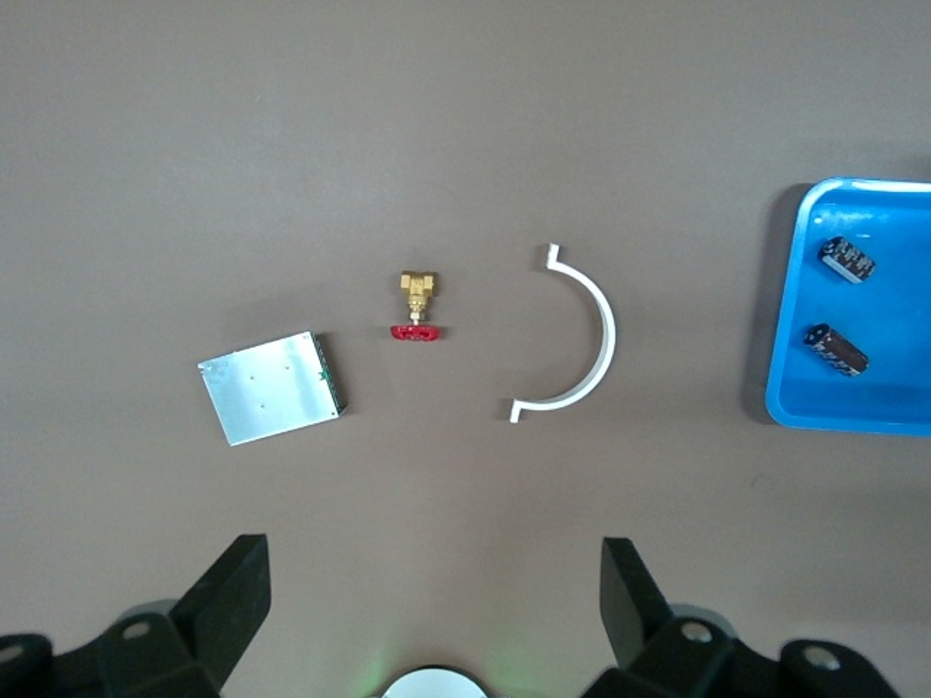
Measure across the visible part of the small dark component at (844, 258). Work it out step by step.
Physical span ≈ 5.4 cm
Edges: (825, 244), (868, 275)
Span in pixels = √((868 - 825)² + (275 - 244)²) = 53 px
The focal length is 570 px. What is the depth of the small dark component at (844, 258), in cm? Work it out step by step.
Distance = focal length × physical span / span in pixels = 570 × 5.4 / 53 = 58.1 cm
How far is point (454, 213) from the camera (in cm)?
60.2
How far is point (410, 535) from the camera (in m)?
0.681
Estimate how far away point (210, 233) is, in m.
0.611
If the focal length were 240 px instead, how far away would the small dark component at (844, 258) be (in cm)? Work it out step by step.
Distance = focal length × physical span / span in pixels = 240 × 5.4 / 53 = 24.5 cm
